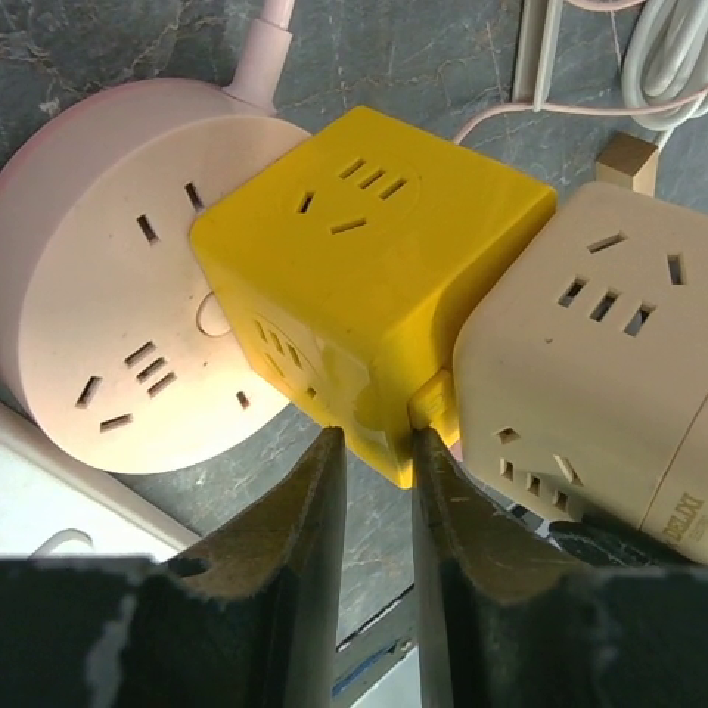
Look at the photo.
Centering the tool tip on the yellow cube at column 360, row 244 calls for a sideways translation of 0.2 centimeters left.
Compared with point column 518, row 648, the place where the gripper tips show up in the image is higher.
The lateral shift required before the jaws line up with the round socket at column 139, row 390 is 5.8 centimeters left.
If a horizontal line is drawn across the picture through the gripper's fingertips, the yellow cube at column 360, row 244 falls above it.
